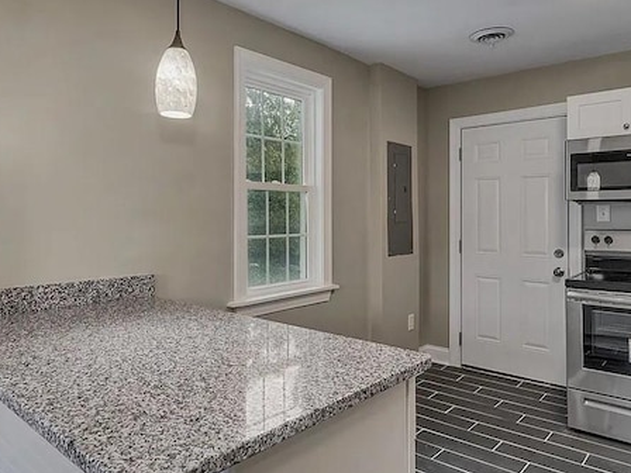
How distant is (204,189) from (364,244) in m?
1.53

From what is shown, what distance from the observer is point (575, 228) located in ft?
11.9

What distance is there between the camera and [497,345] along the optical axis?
4081mm

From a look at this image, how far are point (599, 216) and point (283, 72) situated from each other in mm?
2411

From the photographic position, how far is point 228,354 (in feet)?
4.45

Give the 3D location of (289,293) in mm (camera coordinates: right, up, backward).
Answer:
(-162, -344, -2971)

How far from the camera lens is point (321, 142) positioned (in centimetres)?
322

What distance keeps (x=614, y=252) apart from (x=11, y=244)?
3603 mm

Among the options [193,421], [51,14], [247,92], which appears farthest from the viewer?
[247,92]

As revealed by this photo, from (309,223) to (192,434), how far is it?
7.90ft

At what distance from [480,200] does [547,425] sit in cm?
176

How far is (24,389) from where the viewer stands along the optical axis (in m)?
1.05

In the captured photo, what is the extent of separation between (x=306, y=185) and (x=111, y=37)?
4.88 feet

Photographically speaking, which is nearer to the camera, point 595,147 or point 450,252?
point 595,147

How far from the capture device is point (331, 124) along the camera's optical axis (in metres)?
3.29

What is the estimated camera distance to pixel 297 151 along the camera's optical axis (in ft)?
10.4

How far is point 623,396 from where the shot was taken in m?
2.88

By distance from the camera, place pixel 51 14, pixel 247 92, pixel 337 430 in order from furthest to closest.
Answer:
pixel 247 92 > pixel 51 14 > pixel 337 430

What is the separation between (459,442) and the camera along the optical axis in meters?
2.85

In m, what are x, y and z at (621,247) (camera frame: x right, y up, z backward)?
(2.05, -0.07, -3.44)

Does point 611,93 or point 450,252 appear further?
point 450,252

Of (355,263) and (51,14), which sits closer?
(51,14)

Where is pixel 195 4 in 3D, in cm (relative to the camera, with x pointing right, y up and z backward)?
(-61, 118, -241)
